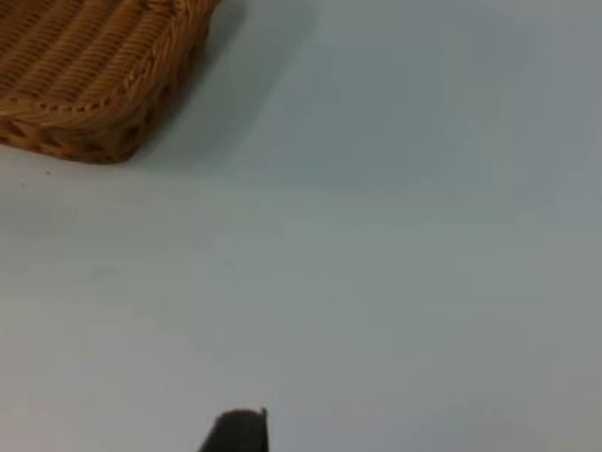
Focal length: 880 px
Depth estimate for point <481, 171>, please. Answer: Along the camera's viewing axis, point <481, 171> is 52.4 cm out.
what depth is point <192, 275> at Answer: Measured from the camera, point <192, 275> is 48.7 cm away.
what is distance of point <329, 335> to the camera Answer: Relative to the camera, point <329, 335> sits at a depth of 45.5 cm.
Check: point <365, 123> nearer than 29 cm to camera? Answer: no
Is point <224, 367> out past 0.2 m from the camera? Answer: yes
